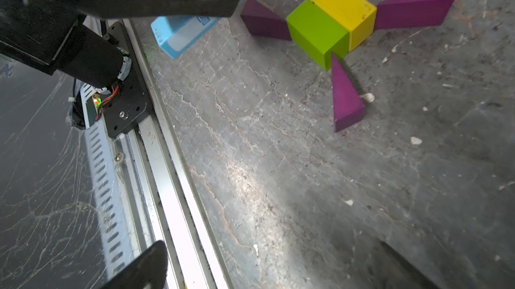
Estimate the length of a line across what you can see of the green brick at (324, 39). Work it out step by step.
Physical size ≈ 6.5 cm
Edges: (293, 11), (343, 56)
Size in the image = √((343 - 293)² + (56 - 11)²) = 67 px
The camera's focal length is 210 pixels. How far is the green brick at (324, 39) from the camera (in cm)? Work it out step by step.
Depth = focal length · physical size / size in the image = 210 · 6.5 / 67 = 20.4 cm
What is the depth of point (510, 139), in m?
0.15
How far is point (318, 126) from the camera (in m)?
0.20
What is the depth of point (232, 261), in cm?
18.8
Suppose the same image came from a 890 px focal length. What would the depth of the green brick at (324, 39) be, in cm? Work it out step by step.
Depth = focal length · physical size / size in the image = 890 · 6.5 / 67 = 86.3 cm
